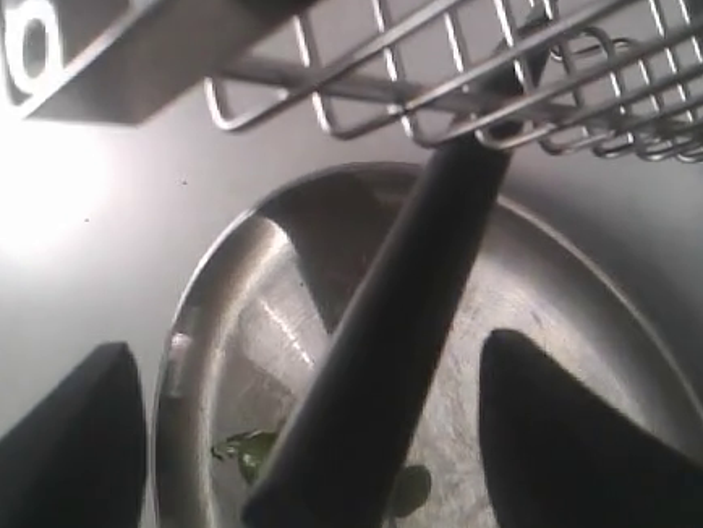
Say which is more distant from the camera: the point at (293, 316) or the point at (695, 454).
Answer:
the point at (293, 316)
Say which is more distant from the camera: the point at (449, 376) or the knife seen at (397, 290).
Answer:
the point at (449, 376)
Say which is more distant from the camera: the point at (366, 334) or the point at (695, 293).
Answer:
the point at (695, 293)
Say which is more distant from the camera: the point at (577, 337) or the point at (157, 332).
Answer:
the point at (157, 332)
Between the knife seen at (397, 290) and the point at (366, 334), what's the distance in centimeters?
Answer:
~1.0 centimetres
